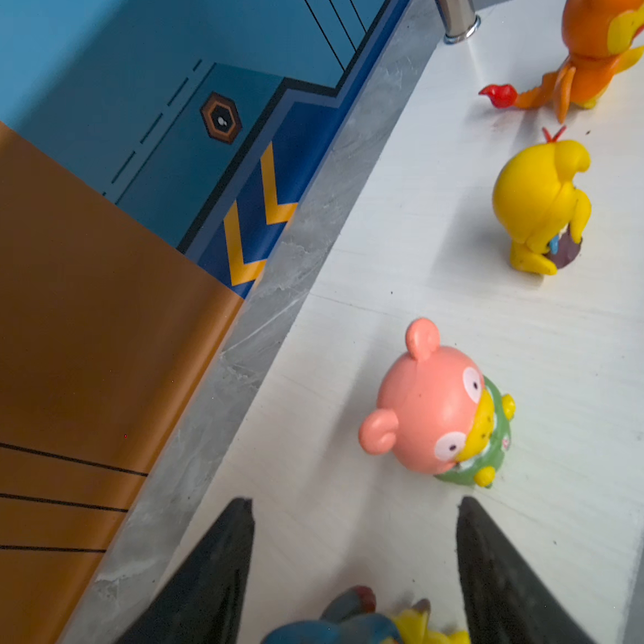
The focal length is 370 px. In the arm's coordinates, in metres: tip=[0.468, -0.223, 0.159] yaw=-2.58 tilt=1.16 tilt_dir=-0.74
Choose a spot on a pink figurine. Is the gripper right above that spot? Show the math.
Pink figurine: pixel (438, 421)
Where the gripper would land: (450, 545)
Gap right in the image ~ 0.020 m, after correcting for the viewing angle (in raw pixels, the point is left of the landing spot)
Gap up in the image ~ 0.025 m
Image right, in the arm's axes = (cos(yaw), sin(yaw)) = (cos(-2.58), sin(-2.58)) = (-0.846, -0.533)
Image up, in the arm's axes = (-sin(yaw), cos(yaw)) = (0.533, -0.846)
Move = gap right * image right + gap up * image up = 0.020 * (-0.846, -0.533) + 0.025 * (0.533, -0.846) = (-0.004, -0.032) m
Target = tip + move = (0.468, -0.223) + (-0.004, -0.032) = (0.464, -0.255) m
Length of the move = sqrt((-0.004)**2 + (-0.032)**2) = 0.032 m
Lined up (within 0.02 m)? 0.032 >= 0.02, so no
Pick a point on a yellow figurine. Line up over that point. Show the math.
Yellow figurine: pixel (537, 201)
Where the gripper would land: (450, 545)
Gap right in the image ~ 0.070 m
Gap up in the image ~ 0.101 m
Image right, in the arm's axes = (cos(yaw), sin(yaw)) = (cos(-2.58), sin(-2.58)) = (-0.846, -0.533)
Image up, in the arm's axes = (-sin(yaw), cos(yaw)) = (0.533, -0.846)
Move = gap right * image right + gap up * image up = 0.070 * (-0.846, -0.533) + 0.101 * (0.533, -0.846) = (-0.005, -0.123) m
Target = tip + move = (0.468, -0.223) + (-0.005, -0.123) = (0.463, -0.346) m
Length of the move = sqrt((-0.005)**2 + (-0.123)**2) = 0.123 m
Lined up before moving (within 0.02 m)? 0.123 >= 0.02, so no
